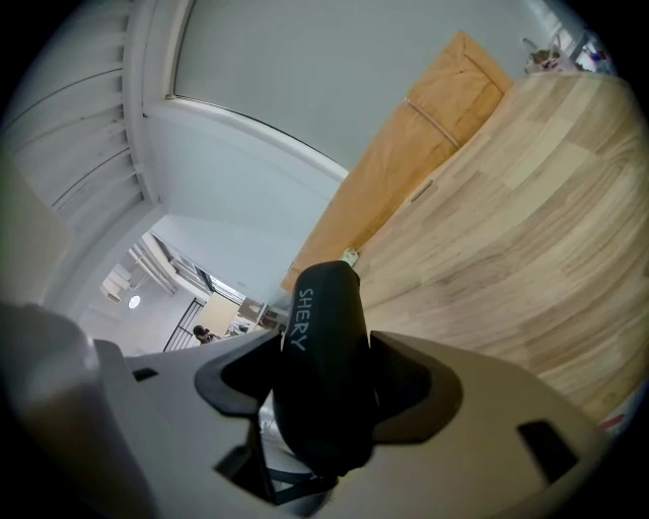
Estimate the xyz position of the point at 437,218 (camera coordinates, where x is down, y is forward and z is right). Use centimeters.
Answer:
(-10.5, 37.7, 33.0)

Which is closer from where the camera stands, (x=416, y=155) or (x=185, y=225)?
(x=416, y=155)

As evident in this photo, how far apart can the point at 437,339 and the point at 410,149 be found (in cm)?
61.0

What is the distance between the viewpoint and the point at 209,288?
343.9 centimetres

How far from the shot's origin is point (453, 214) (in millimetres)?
324

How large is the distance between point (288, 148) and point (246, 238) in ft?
2.67

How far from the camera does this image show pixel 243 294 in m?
2.17

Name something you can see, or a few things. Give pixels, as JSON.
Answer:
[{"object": "black oval zip-up glasses case", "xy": [322, 315]}]

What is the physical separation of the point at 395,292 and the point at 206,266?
2475 millimetres

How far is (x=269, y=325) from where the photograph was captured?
197.0cm

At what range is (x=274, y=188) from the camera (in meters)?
0.80

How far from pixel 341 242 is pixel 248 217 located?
0.69m

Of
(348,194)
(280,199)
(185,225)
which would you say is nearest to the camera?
(348,194)

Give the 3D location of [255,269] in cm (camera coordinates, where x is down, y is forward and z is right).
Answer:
(15.0, 150.3, -71.3)

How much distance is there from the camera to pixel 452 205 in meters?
0.34

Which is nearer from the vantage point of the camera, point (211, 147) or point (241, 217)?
point (211, 147)

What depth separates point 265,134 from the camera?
2.109ft

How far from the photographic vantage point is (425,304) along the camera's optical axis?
0.29 metres
